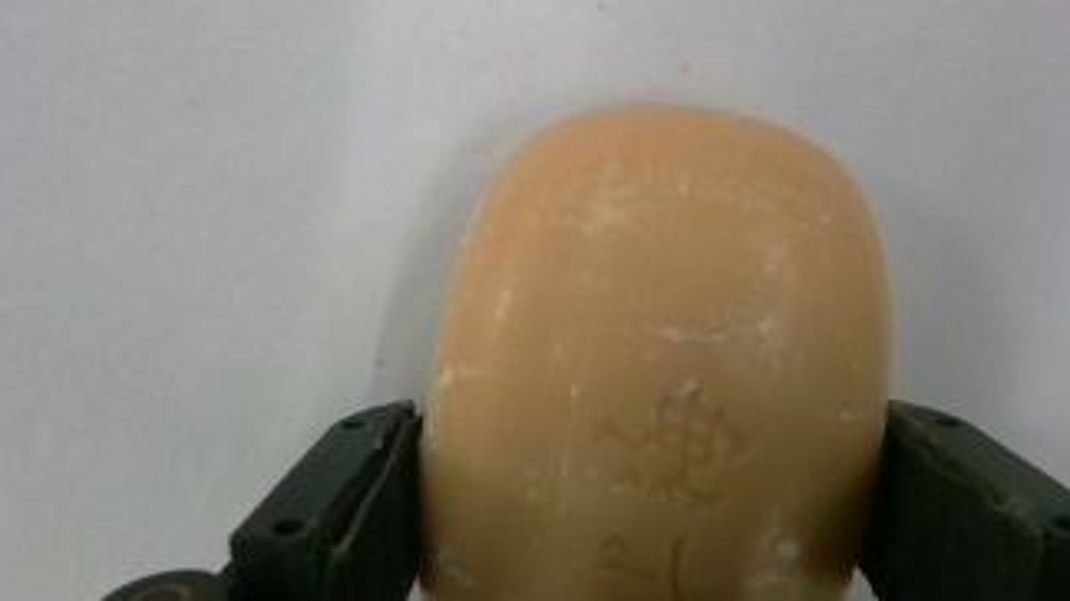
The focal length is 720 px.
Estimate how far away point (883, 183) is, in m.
0.106
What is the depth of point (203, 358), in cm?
10.9
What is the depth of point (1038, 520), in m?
0.066
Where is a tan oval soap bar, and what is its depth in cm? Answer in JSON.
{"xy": [655, 411], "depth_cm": 7.3}
